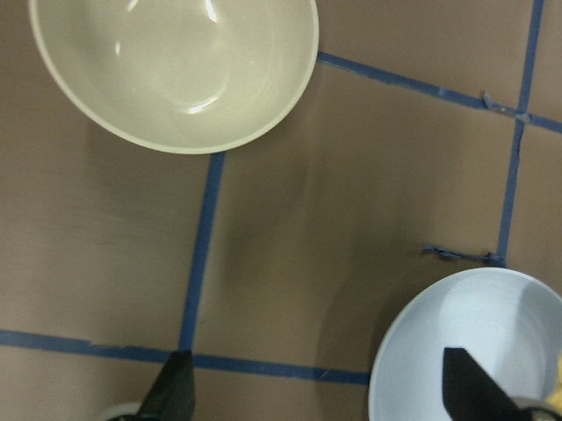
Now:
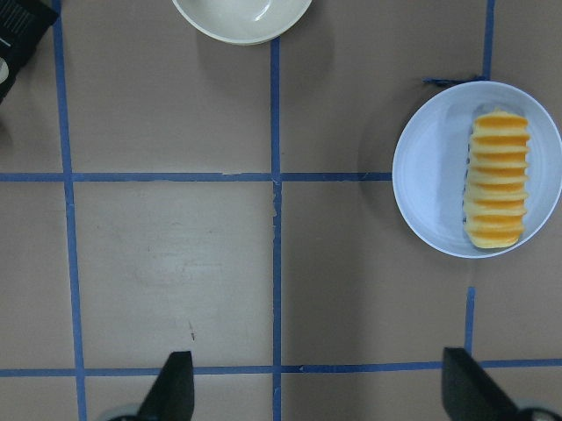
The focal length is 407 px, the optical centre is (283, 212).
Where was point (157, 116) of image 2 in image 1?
out of view
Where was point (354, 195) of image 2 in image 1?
[303, 402]
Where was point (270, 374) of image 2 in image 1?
out of view
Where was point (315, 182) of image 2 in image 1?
[246, 376]
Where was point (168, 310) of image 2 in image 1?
out of view
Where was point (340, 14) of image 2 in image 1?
[323, 132]
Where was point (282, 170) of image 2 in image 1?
[195, 350]
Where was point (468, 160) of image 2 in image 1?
hidden
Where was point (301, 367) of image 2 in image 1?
out of view
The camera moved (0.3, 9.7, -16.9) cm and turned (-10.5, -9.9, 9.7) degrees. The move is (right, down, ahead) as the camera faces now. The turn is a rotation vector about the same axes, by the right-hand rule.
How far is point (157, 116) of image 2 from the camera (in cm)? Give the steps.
In image 1: out of view, so can't triangulate
Depth ≈ 46.3 cm
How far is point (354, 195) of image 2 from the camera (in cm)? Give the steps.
In image 1: (303, 402)
Lens distortion: small
Without the rotation = (303, 402) rotated by (10.5, 9.9, -9.7) degrees = (396, 310)
Disparity in y = 310 − 195 = 115 px
Pixels from centre = 310 − 212 = 98 px
Depth = (focal length × move down − pixels from centre × move ahead) / disparity = (407 × 9.7 − 98 × (-16.9)) / 115 = (3947.9 − (-1656.2)) / 115 = 5604.1 / 115 = 48.7 cm
